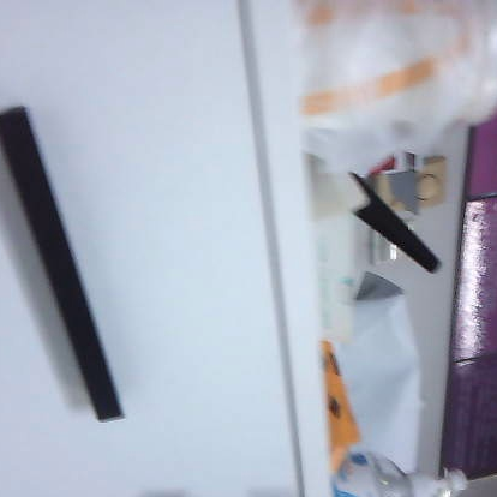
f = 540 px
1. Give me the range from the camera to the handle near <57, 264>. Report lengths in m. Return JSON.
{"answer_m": 0.233}
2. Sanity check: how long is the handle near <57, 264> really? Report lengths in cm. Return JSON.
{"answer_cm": 15.0}
